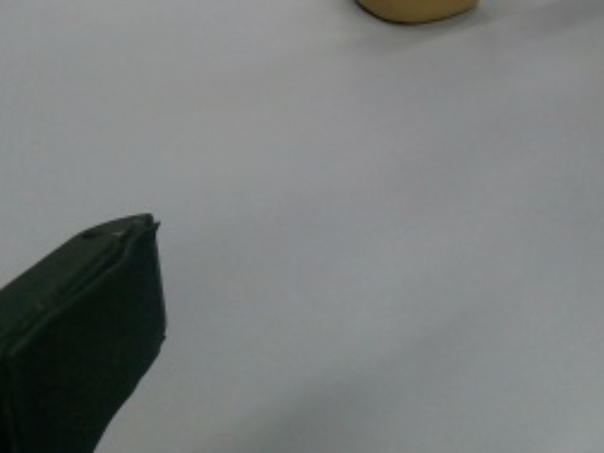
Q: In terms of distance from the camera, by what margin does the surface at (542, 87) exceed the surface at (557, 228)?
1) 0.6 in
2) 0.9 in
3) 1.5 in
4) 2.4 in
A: 4
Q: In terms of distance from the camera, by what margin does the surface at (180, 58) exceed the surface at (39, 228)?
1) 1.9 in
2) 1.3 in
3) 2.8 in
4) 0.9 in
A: 3
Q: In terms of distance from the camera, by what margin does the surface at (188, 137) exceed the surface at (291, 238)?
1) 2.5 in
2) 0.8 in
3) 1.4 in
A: 3
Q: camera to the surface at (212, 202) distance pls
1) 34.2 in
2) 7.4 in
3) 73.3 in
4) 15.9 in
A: 2
